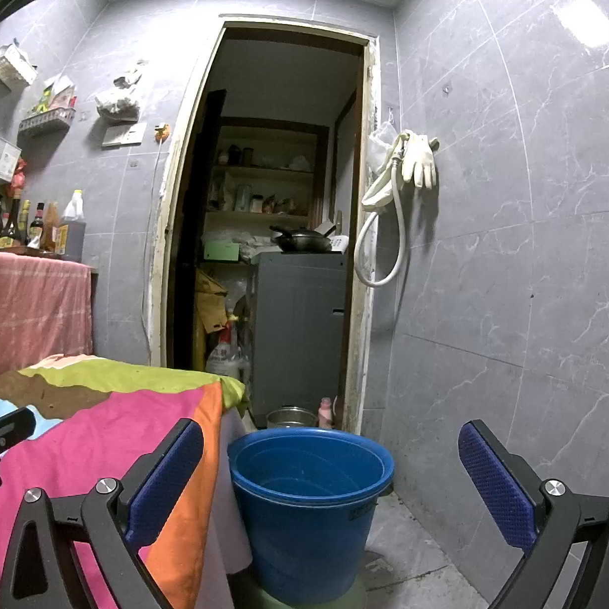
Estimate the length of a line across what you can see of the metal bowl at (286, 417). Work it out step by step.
Real size ~ 22.6 cm
Edges: (266, 417), (316, 416)
Size in pixels = sqrt((316 - 266)**2 + (417 - 416)**2) = 50 px
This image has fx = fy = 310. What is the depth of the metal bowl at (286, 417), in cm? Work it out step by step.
Depth = focal length * real size / size in pixels = 310 * 22.6 / 50 = 140.1 cm
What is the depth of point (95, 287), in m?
0.82
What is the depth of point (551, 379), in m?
0.45
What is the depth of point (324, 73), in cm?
142.1
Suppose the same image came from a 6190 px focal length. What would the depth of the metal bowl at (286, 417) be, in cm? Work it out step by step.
Depth = focal length * real size / size in pixels = 6190 * 22.6 / 50 = 2797.9 cm
